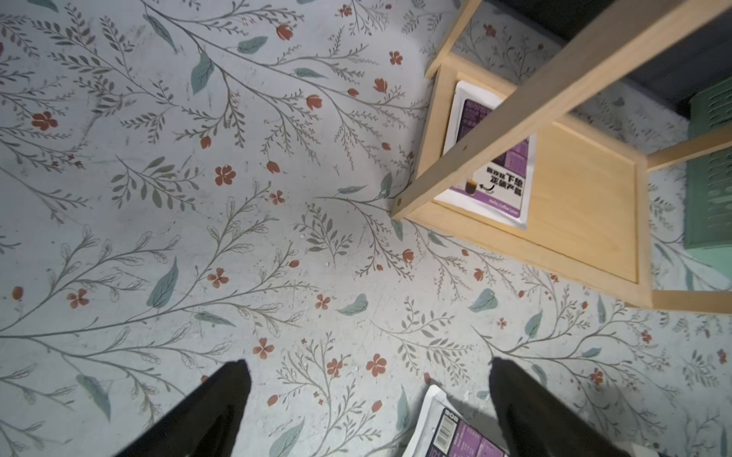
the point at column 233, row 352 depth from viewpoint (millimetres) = 193
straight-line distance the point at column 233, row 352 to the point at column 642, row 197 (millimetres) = 461
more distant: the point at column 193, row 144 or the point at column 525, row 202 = point at column 525, row 202
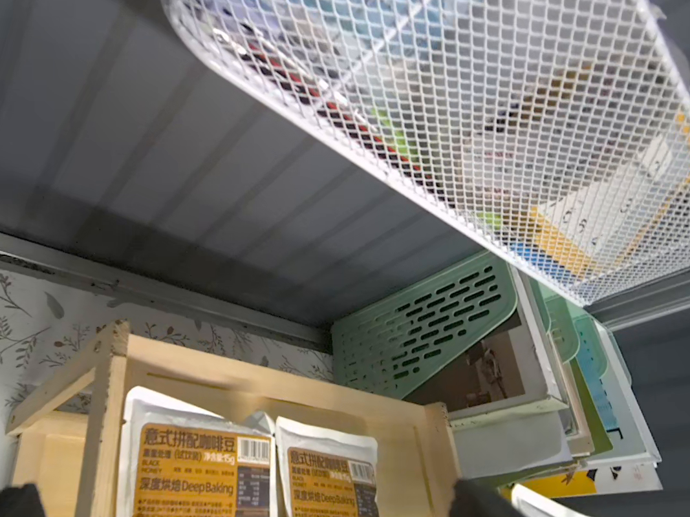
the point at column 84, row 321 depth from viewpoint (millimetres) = 402
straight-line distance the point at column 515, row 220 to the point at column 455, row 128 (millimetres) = 88
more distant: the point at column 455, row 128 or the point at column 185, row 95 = point at column 185, row 95
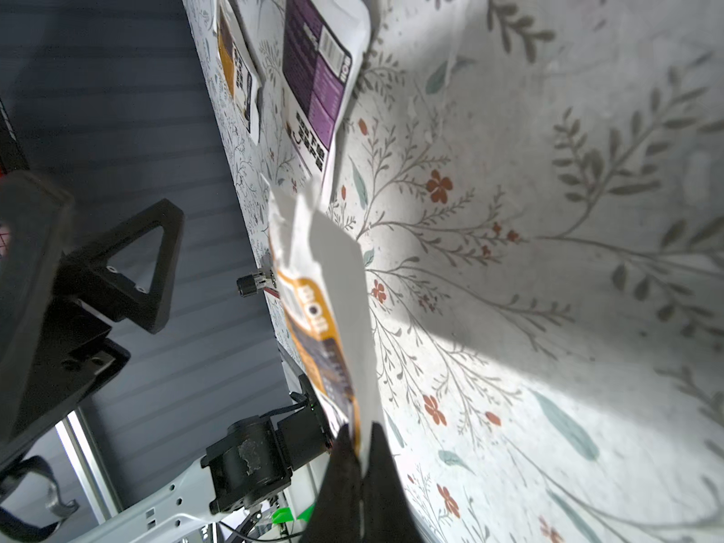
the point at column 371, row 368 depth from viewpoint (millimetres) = 85
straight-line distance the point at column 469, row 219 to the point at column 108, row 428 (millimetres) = 755
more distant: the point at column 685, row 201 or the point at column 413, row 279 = point at column 413, row 279
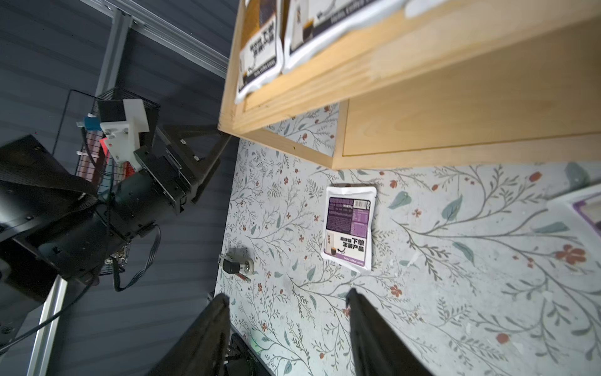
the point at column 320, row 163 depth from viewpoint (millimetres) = 358
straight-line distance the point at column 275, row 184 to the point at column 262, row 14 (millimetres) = 364
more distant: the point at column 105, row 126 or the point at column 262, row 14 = point at column 105, row 126
